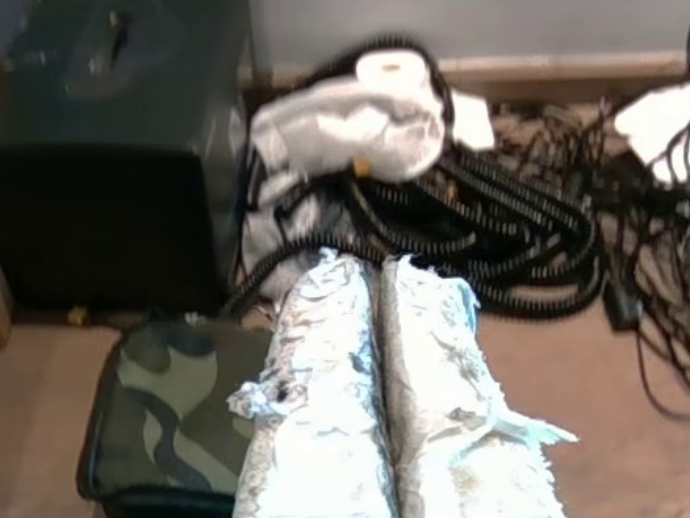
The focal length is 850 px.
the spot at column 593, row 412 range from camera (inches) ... 36
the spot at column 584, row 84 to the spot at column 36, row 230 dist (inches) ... 31
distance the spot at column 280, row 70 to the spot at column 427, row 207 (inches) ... 13
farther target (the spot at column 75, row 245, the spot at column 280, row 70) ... spot at column 280, row 70
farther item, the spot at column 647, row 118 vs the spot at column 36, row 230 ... spot at column 647, row 118
